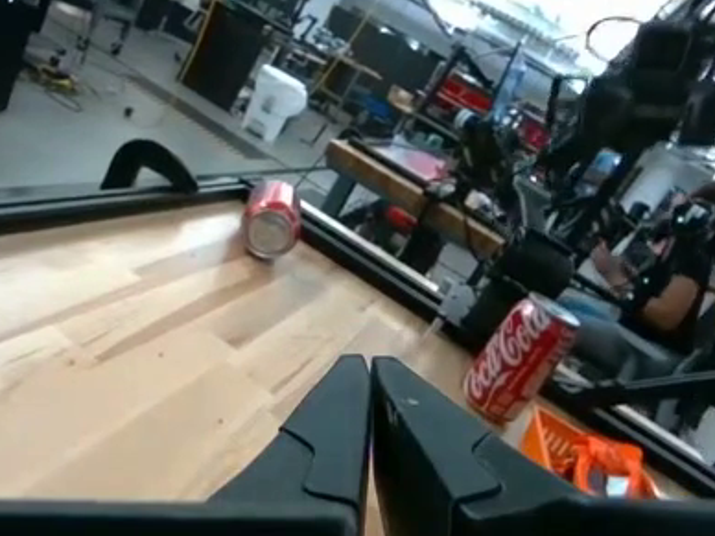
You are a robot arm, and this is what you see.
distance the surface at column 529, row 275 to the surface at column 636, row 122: 202 mm.
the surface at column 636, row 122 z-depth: 601 mm.
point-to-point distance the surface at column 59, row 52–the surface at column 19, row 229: 4554 mm.
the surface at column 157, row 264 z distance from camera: 516 mm.
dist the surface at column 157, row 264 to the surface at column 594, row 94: 447 mm.
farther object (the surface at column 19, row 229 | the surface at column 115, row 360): The surface at column 19, row 229.
